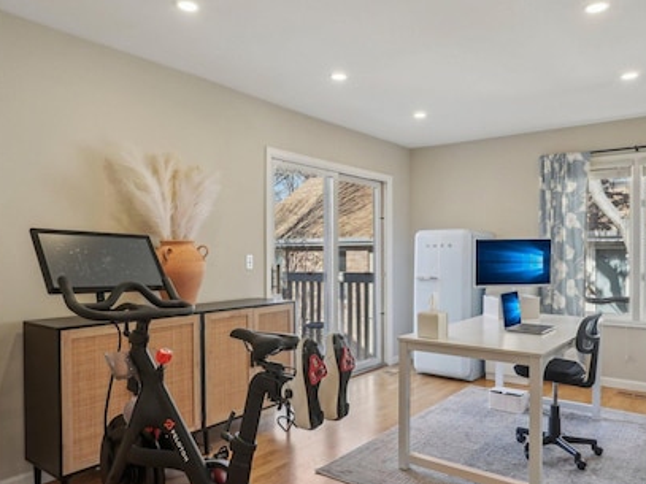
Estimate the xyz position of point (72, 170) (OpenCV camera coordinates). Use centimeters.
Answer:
(-146, -41, 301)

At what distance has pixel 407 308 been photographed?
5.77m

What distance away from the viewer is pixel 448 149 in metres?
5.68

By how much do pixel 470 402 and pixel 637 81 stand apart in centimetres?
283

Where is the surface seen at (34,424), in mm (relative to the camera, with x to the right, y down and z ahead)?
(-1515, 967, 2666)

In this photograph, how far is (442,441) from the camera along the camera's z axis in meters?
3.23

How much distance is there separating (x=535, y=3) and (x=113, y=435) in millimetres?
2885

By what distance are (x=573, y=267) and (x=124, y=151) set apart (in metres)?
4.05

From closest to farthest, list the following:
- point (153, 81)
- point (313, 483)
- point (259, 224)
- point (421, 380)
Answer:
point (313, 483), point (153, 81), point (259, 224), point (421, 380)

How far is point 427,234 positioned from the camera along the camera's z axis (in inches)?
205

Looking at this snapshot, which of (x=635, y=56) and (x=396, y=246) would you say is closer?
(x=635, y=56)

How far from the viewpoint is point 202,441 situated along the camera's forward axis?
10.7 ft

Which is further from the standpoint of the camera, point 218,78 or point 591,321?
point 218,78

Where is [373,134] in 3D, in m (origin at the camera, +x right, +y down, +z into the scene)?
(0.56, -1.15, 5.28)

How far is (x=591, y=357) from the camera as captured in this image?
3.07 meters

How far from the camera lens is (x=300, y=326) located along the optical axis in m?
4.82

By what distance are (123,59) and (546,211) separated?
3.93 m

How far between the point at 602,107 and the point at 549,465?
3055 millimetres

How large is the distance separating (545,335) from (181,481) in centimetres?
217

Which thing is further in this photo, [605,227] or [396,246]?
[396,246]

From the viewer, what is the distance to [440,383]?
4771 mm

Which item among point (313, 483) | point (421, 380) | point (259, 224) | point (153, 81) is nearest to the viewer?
point (313, 483)

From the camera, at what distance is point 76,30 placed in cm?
299
